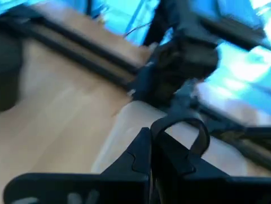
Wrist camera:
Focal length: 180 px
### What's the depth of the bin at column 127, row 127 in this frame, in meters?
0.330

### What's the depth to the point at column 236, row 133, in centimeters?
33.9

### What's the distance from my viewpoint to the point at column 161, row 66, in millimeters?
310

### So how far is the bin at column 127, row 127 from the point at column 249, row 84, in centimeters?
227.9

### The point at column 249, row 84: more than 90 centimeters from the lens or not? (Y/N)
Y

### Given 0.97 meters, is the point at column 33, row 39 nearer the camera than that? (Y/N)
Y

